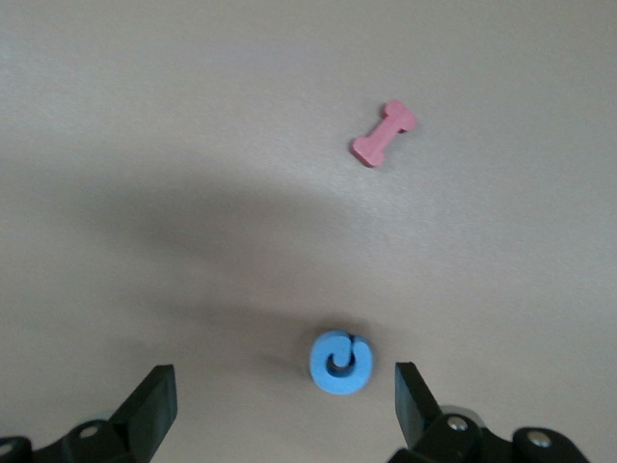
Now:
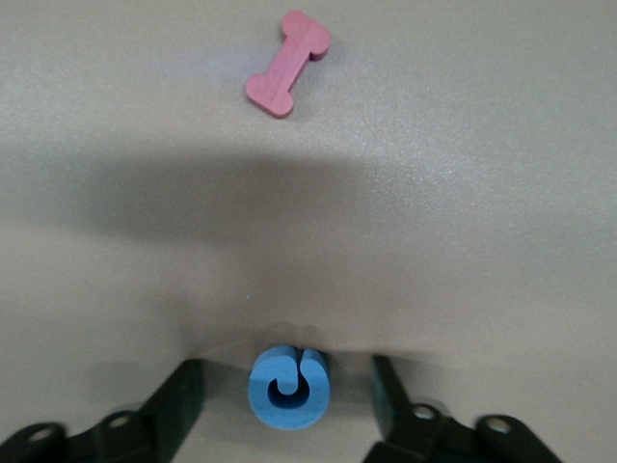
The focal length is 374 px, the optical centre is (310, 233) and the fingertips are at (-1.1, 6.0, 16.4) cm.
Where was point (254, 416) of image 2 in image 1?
[310, 380]
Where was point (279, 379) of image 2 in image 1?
[336, 353]
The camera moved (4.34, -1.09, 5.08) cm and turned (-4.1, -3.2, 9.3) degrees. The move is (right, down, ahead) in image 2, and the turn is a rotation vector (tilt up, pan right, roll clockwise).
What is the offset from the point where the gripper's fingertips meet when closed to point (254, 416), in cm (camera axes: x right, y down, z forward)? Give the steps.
Match in image 1: (310, 380)
Lens distortion: small
Without the rotation = (310, 380) rotated by (4.1, 3.2, -9.3) degrees = (352, 347)
Parallax in x = 352 - 254 = 98 px
Pixels from centre = 352 - 310 = 42 px
Depth = (focal length * move right - pixels from centre * move ahead) / parallax = (374 * 4.34 - 42 * 5.08) / 98 = (1623.16 - 213.36) / 98 = 1409.8 / 98 = 14.4 cm
Right of the camera = (x - centre x) * depth / focal length = (254 - 310) * 14.4 / 374 = -2.2 cm
Down from the camera = (y - centre y) * depth / focal length = (416 - 233) * 14.4 / 374 = 7.0 cm
Offset = (right, down, depth) - fingertips = (-2.2, 7.0, 14.4) - (-1.1, 6.0, 16.4) = (-1.1, 1.0, -2.0) cm
Between the fingers? yes
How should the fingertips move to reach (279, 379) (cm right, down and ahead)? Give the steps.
Match in image 1: (336, 353)
Lens distortion: small
Without the rotation = (336, 353) rotated by (4.1, 3.2, -9.3) degrees = (373, 318)
Parallax in x = 373 - 279 = 94 px
Pixels from centre = 373 - 310 = 63 px
Depth = (focal length * move right - pixels from centre * move ahead) / parallax = (374 * 4.34 - 63 * 5.08) / 94 = (1623.16 - 320.04) / 94 = 1303.12 / 94 = 13.9 cm
Right of the camera = (x - centre x) * depth / focal length = (279 - 310) * 13.9 / 374 = -1.2 cm
Down from the camera = (y - centre y) * depth / focal length = (379 - 233) * 13.9 / 374 = 5.4 cm
Offset = (right, down, depth) - fingertips = (-1.2, 5.4, 13.9) - (-1.1, 6.0, 16.4) = (-0.1, -0.6, -2.5) cm
Between the fingers? yes
